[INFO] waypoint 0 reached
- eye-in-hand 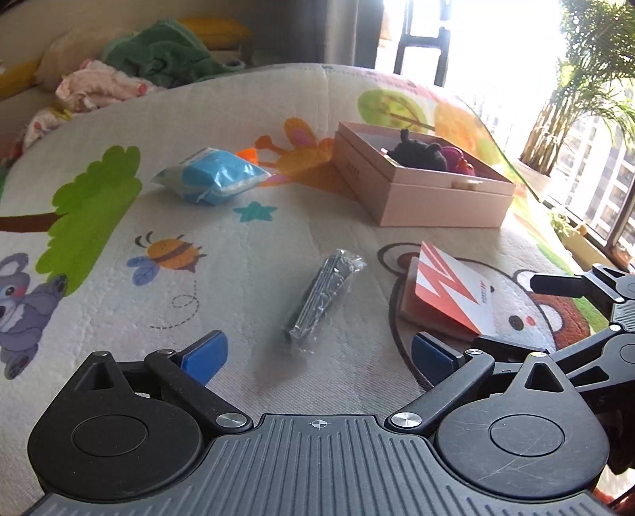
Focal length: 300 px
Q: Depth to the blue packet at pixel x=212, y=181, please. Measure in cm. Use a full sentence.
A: The camera sees the blue packet at pixel x=212, y=181 at a depth of 27.1 cm.
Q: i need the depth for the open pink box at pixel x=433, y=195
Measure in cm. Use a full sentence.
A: From where the picture was taken, the open pink box at pixel x=433, y=195 is about 29.9 cm away.
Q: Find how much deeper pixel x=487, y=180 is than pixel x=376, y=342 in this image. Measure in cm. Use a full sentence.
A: With pixel x=376, y=342 set to zero depth, pixel x=487, y=180 sits at 11.4 cm.
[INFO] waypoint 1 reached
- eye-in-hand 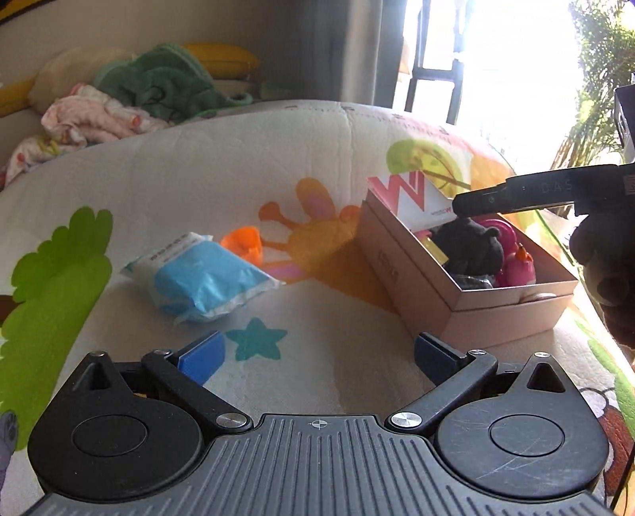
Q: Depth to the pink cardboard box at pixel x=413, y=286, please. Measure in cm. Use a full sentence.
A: The z-distance from the camera to the pink cardboard box at pixel x=413, y=286 is 23.9 cm.
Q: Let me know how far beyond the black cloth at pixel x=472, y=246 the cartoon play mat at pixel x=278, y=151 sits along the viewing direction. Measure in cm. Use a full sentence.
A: The difference in camera distance, the cartoon play mat at pixel x=278, y=151 minus the black cloth at pixel x=472, y=246, is 9.1 cm.
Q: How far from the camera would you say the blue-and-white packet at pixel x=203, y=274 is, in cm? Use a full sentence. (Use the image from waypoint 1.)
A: The depth of the blue-and-white packet at pixel x=203, y=274 is 19.7 cm.
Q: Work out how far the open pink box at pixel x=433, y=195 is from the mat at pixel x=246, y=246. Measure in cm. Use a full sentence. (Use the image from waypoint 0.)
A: distance from the open pink box at pixel x=433, y=195 to the mat at pixel x=246, y=246 is roughly 20.1 cm
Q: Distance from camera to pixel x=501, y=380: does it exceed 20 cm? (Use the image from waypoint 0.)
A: no
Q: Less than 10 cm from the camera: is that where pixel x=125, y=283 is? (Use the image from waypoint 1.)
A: no
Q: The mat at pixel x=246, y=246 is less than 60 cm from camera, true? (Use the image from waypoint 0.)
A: yes
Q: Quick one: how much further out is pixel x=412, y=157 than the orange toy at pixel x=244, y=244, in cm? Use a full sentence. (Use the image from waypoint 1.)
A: Pixel x=412, y=157 sits deeper in the scene than the orange toy at pixel x=244, y=244, by 17.0 cm.
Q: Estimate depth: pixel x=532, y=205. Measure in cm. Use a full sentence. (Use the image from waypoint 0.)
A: The distance from the camera to pixel x=532, y=205 is 56.8 cm.
